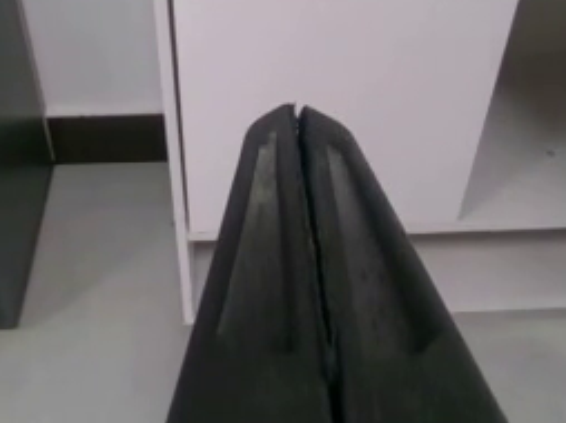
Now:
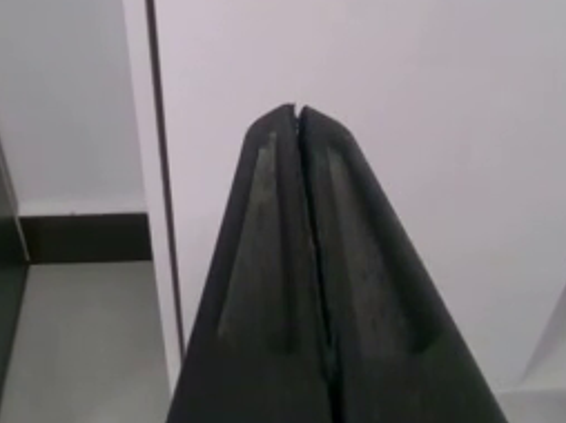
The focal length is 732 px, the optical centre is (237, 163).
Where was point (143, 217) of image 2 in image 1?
[159, 120]
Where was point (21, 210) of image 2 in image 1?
[48, 111]
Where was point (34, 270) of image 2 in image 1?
[58, 169]
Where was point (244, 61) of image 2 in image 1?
out of view
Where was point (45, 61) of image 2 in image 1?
out of view
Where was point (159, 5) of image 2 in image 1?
out of view
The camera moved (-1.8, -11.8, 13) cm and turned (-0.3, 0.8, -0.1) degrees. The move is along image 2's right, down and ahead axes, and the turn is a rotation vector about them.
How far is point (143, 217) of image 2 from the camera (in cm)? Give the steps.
Same point in image 1: (159, 120)
Lens distortion: small
With the camera's turn undone = (159, 120) rotated by (0.3, -0.8, 0.1) degrees = (149, 116)
Disparity in y = 116 - 217 = -101 px
Pixels from centre = 116 - 163 = -47 px
Depth = (focal length · move down - pixels from centre · move ahead) / disparity = (732 · (-11.8) - (-47) · 13) / (-101) = (-8637.6 - (-611)) / (-101) = -8026.6 / (-101) = 79.5 cm
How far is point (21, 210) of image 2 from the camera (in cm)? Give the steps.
Same point in image 1: (48, 111)
Lens distortion: small
With the camera's turn undone = (48, 111) rotated by (0.3, -0.8, 0.1) degrees = (37, 107)
Disparity in y = 107 - 210 = -103 px
Pixels from centre = 107 - 163 = -56 px
Depth = (focal length · move down - pixels from centre · move ahead) / disparity = (732 · (-11.8) - (-56) · 13) / (-103) = (-8637.6 - (-728)) / (-103) = -7909.6 / (-103) = 76.8 cm
